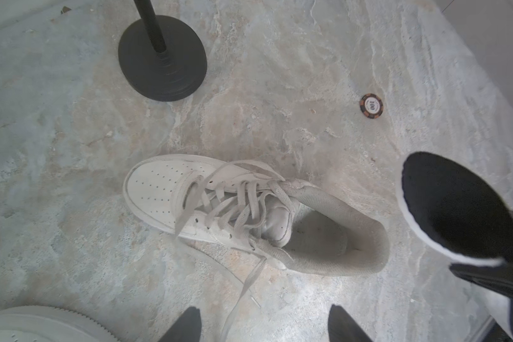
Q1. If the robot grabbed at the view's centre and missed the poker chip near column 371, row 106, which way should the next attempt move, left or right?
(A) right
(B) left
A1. (A)

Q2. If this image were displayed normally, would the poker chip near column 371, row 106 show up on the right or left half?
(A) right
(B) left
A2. (A)

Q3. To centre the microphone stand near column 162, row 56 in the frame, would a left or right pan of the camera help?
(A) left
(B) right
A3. (A)

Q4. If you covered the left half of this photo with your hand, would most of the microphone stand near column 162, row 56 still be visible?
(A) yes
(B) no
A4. (B)

